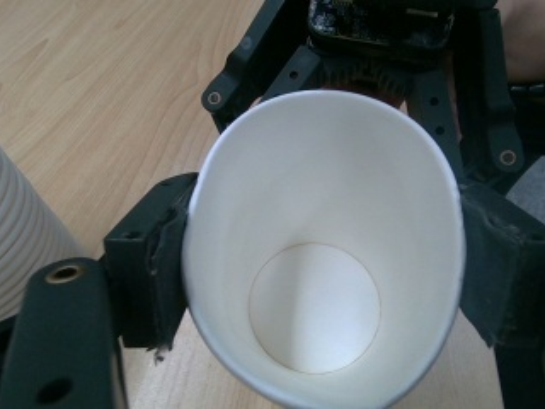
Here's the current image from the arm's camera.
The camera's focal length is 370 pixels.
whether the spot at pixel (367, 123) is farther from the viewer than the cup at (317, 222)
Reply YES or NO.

NO

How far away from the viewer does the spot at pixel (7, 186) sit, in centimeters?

Maybe 14.8 centimeters.

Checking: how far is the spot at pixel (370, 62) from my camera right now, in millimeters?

I'd say 132 millimeters.

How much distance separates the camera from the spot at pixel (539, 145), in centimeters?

Somewhere near 31.6 centimeters.

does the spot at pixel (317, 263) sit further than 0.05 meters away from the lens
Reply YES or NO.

YES

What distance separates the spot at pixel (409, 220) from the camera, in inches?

That's 3.8 inches.

